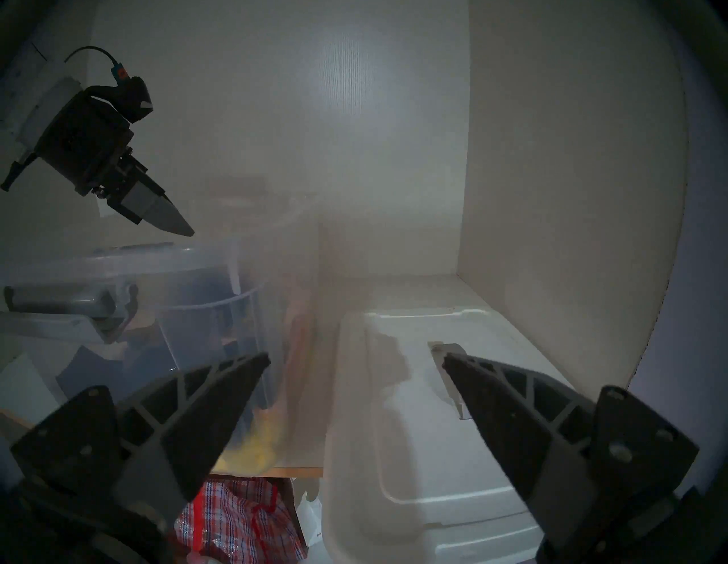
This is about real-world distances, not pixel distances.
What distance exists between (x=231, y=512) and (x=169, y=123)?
1.04 meters

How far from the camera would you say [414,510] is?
19.4cm

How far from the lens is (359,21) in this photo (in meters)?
0.52

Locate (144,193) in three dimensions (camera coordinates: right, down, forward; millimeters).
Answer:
(-188, -73, 216)

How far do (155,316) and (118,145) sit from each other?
0.597 feet

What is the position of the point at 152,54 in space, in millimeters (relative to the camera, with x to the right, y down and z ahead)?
(-490, -528, 505)

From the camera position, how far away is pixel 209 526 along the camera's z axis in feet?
2.08

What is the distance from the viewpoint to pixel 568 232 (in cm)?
33.5

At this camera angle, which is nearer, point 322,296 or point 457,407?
point 457,407

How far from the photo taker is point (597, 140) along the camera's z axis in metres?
0.27

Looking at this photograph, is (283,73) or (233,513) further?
(233,513)

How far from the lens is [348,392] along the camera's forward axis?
323 mm

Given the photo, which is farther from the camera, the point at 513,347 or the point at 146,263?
the point at 513,347

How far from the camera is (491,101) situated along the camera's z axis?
495 millimetres

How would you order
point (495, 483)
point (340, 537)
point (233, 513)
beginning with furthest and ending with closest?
point (233, 513), point (495, 483), point (340, 537)

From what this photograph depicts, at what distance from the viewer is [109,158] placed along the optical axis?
0.20 m

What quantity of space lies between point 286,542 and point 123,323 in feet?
2.79

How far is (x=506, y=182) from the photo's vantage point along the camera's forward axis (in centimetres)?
47.9

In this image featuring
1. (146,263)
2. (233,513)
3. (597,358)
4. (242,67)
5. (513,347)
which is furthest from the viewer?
(233,513)

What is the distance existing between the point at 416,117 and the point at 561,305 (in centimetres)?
49.2

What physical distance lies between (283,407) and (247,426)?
5.0 centimetres

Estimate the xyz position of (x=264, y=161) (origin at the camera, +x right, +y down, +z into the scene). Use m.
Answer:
(-0.221, -0.269, 0.620)

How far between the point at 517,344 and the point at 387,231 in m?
0.40
